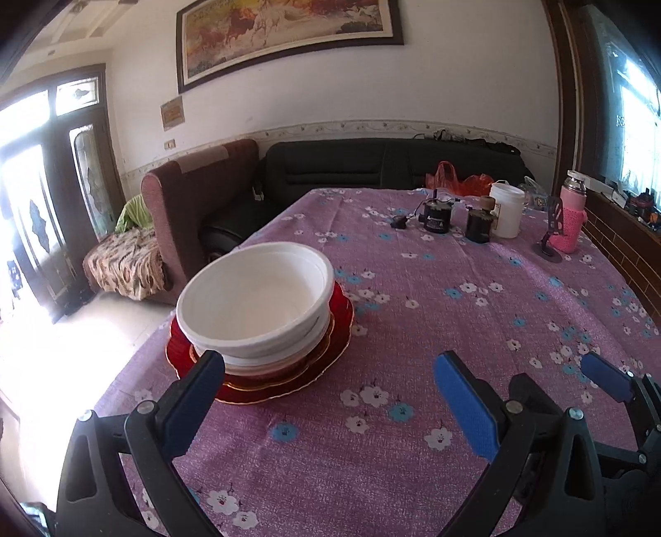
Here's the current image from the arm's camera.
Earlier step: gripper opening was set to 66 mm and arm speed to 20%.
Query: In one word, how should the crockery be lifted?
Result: Gently
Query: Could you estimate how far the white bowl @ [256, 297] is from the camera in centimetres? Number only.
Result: 27.6
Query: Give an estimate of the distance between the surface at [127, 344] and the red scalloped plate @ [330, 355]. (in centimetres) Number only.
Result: 175.3
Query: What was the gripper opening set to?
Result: 66 mm
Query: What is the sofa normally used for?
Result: It is used for sitting and relaxing.
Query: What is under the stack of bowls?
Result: Red plates with scalloped edges are under the bowls.
